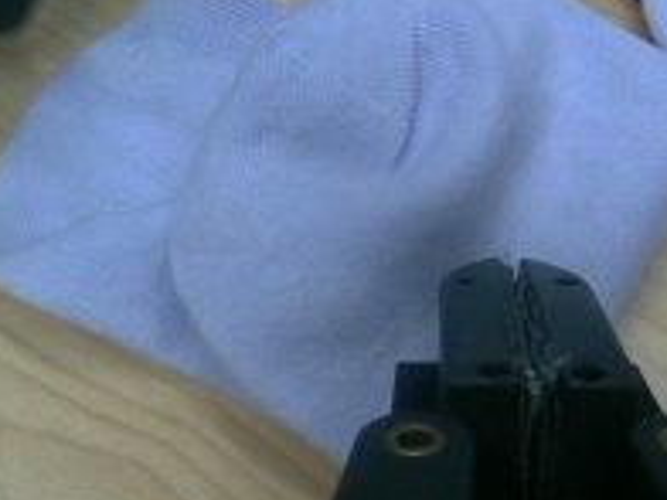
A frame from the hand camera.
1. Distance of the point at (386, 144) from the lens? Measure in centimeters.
Approximately 10.9cm.
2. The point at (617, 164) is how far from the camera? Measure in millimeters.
Approximately 97mm.
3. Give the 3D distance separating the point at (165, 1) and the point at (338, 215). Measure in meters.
Approximately 0.064m.
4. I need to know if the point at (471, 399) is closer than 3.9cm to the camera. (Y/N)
N.
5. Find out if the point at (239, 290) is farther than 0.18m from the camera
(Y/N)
N.
